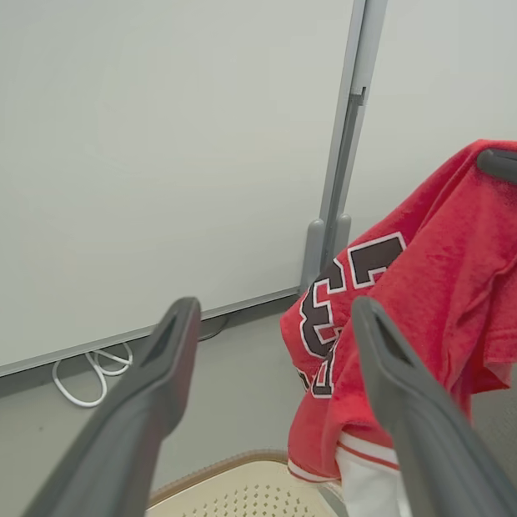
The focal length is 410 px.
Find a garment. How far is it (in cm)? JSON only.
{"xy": [469, 261], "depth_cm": 19.8}
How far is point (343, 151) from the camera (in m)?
0.81
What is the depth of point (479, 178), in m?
0.20
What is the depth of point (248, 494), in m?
0.48
